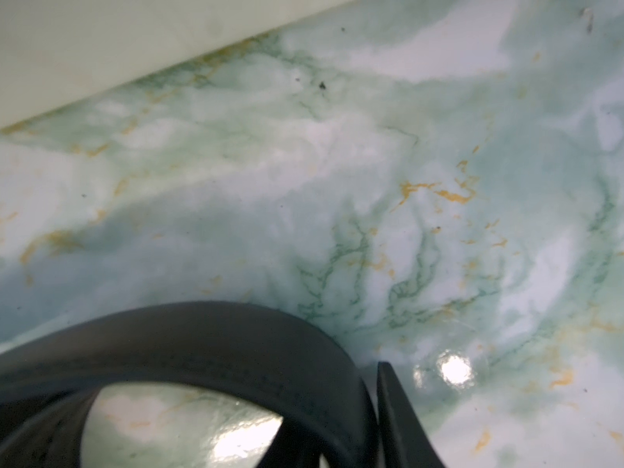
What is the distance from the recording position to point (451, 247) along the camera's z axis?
9.4 cm

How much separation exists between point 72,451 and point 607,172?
0.222 m

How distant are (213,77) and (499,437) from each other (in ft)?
0.546

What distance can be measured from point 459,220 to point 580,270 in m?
0.051

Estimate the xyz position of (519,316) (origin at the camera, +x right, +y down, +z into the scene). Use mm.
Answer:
(80, 30, 92)

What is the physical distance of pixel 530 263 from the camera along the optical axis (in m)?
0.091

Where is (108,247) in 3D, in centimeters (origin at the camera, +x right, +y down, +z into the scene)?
(-7.2, 0.4, 10.4)

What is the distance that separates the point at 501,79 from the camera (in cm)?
8.9

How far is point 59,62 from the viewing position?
0.089m

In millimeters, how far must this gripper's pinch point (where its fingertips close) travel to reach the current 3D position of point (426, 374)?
32

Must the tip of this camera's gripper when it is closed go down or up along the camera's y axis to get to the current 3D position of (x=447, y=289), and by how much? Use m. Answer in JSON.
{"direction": "up", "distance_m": 0.029}

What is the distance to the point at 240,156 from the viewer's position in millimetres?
99

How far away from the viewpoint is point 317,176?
9.7cm

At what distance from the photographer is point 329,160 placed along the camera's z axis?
9.6 centimetres

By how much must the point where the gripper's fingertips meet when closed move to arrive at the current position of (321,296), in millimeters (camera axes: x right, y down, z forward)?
(-8, -27, 3)

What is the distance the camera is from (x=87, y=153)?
0.103m

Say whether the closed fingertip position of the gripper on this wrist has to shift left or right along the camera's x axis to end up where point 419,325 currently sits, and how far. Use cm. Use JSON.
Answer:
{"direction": "right", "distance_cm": 2.9}

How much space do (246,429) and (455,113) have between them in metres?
0.135

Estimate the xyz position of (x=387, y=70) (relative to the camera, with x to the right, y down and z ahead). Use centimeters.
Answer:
(2.8, -5.6, 9.3)

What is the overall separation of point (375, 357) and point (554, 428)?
0.250 feet

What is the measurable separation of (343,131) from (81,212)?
0.320 feet

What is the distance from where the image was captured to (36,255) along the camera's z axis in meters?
0.106
